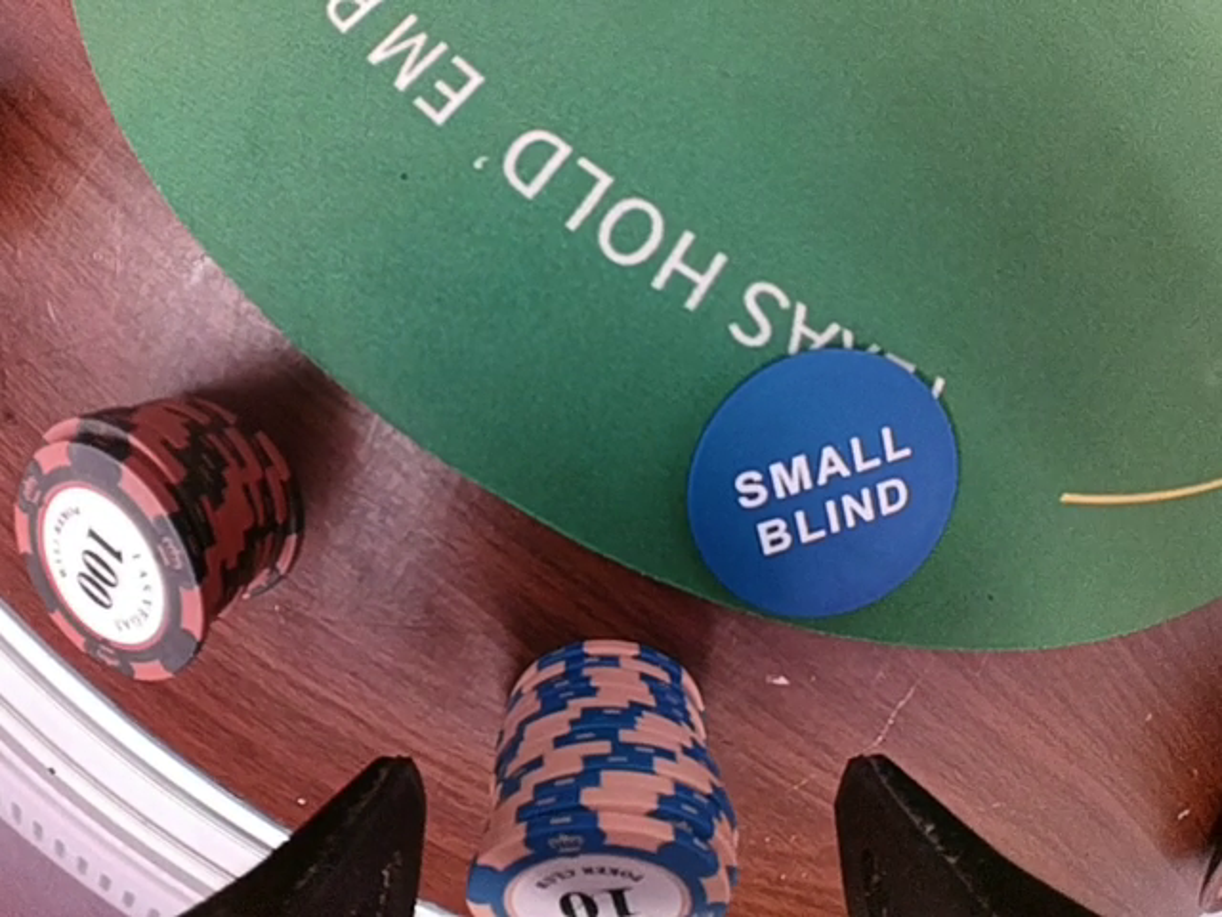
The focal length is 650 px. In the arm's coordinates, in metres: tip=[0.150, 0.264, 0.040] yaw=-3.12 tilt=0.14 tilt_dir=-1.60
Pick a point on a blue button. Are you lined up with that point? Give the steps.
Blue button: at (825, 467)
Spot straight below the gripper: (631, 801)
Offset right in the image: about 0.033 m
Offset up in the image: about 0.046 m
Image right, in the arm's axes = (cos(yaw), sin(yaw)) = (cos(-3.12), sin(-3.12)) = (-1.000, -0.022)
Image up, in the arm's axes = (-sin(yaw), cos(yaw)) = (0.022, -1.000)
Move = offset right * image right + offset up * image up = 0.033 * (-1.000, -0.022) + 0.046 * (0.022, -1.000) = (-0.032, -0.047) m
New position = tip + move = (0.150, 0.264) + (-0.032, -0.047) = (0.118, 0.217) m
Length of the move = sqrt((-0.032)^2 + (-0.047)^2) = 0.057 m
Lined up (within 0.02 m)? 0.057 >= 0.02, so no
